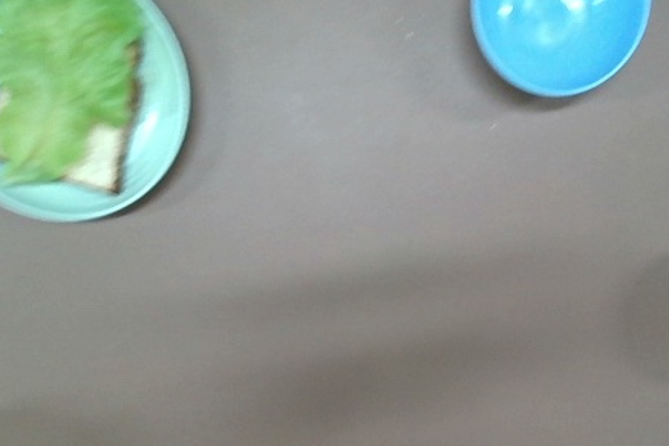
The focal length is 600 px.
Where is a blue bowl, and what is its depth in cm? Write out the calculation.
Location: (561, 2)
Edge pixels: (472, 15), (648, 15)
Size in pixels = 648 - 472 = 176 px
Physical size ~ 13.4 cm
Distance from the camera = focal length * physical size / size in pixels = 600 * 13.4 / 176 = 45.7 cm
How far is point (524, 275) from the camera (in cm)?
53.3
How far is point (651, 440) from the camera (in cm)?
57.7
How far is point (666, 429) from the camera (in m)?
0.576
